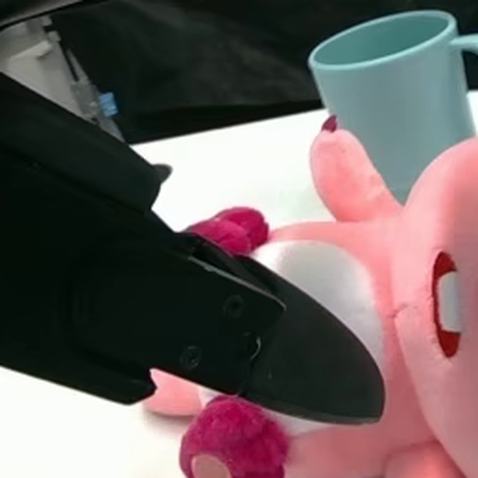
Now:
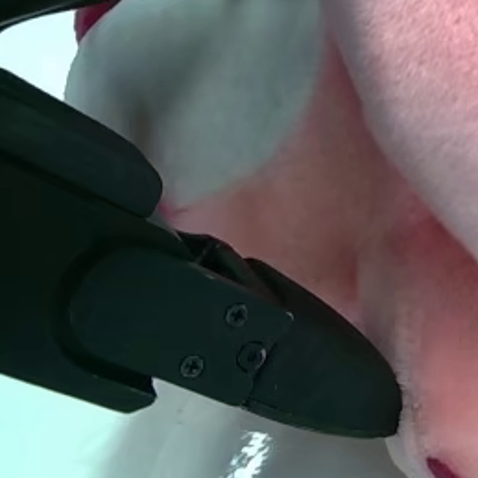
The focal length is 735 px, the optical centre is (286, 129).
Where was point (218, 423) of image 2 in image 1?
out of view
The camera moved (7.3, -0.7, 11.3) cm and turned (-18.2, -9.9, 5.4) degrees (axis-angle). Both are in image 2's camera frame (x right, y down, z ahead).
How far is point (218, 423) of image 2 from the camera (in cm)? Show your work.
Same point in image 1: out of view, so can't triangulate
Estimated depth ≈ 14.8 cm
